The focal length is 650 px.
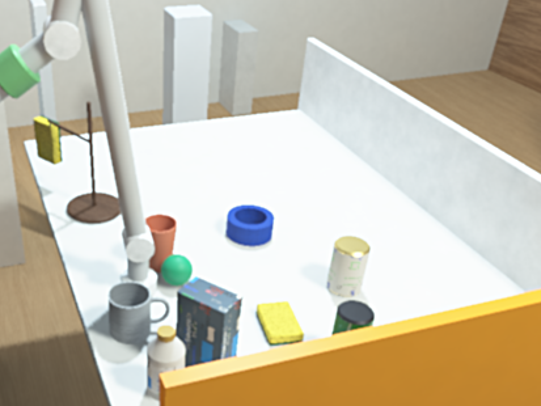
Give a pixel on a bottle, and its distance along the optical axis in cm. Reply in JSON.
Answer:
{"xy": [163, 358], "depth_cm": 101.8}

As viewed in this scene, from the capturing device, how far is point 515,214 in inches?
57.45

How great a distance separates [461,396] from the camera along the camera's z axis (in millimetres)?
851

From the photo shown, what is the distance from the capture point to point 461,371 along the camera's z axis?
82.0 centimetres

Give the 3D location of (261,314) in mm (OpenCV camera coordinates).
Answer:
(-18, 218, 1258)

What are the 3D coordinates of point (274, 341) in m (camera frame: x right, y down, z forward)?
(0.007, 0.258, 1.211)

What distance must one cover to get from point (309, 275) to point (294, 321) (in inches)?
7.65

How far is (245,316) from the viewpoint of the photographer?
1.28 meters

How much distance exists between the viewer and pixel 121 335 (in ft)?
3.82

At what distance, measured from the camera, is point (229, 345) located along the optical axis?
42.99 inches

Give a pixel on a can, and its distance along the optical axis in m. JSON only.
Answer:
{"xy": [347, 265], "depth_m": 1.331}

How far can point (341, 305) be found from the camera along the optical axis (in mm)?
1150

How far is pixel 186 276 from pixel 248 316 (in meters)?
0.15

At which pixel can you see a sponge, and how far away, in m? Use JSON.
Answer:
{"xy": [47, 140], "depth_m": 1.566}

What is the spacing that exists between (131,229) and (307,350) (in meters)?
0.62

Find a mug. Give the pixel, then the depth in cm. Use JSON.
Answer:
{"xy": [132, 318], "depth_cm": 114.5}

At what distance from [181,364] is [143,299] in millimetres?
210

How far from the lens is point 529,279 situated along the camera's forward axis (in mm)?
1444
